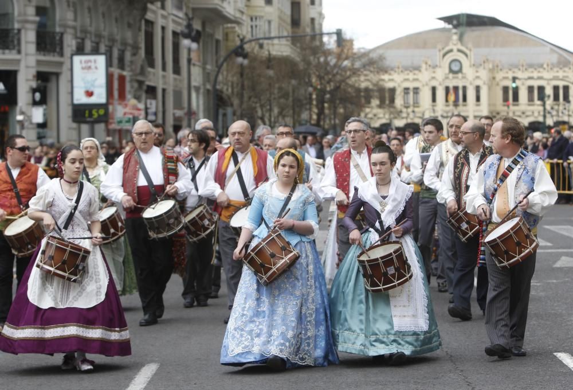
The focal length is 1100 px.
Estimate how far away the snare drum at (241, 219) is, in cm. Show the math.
Opposite edges: (249, 205), (234, 233)
Actual size ≈ 32.0 cm
Size in the image = √((249 - 234)² + (233 - 205)²) = 32 px
Distance = focal length × actual size / size in the image = 1100 × 32.0 / 32 = 1100.0 cm
